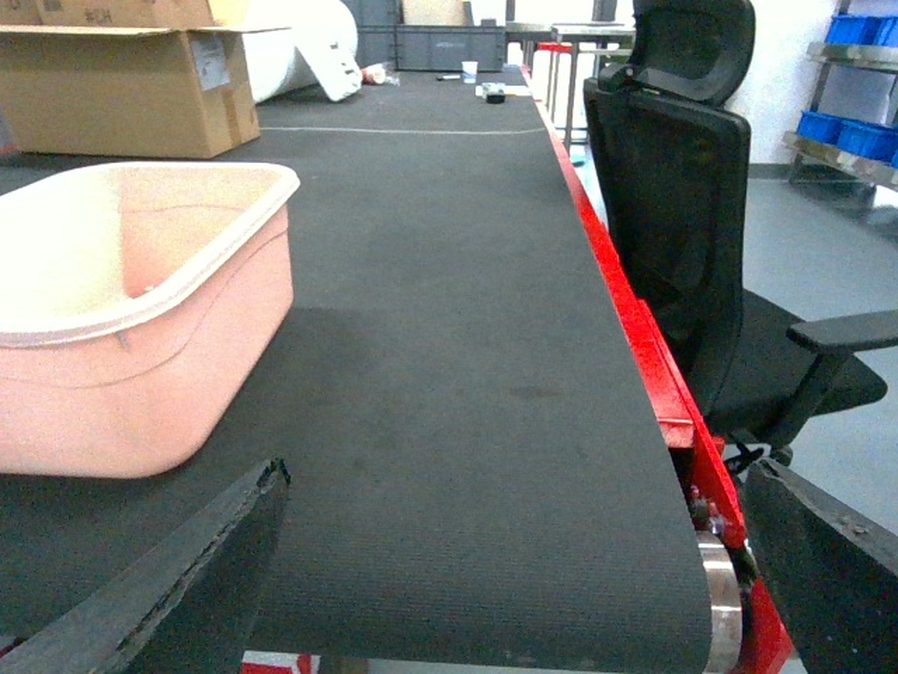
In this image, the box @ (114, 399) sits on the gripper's left.
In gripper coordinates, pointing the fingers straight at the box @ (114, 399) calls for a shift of 21.4 cm left and 11.8 cm down.
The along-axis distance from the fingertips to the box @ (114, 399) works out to 18.9 cm.
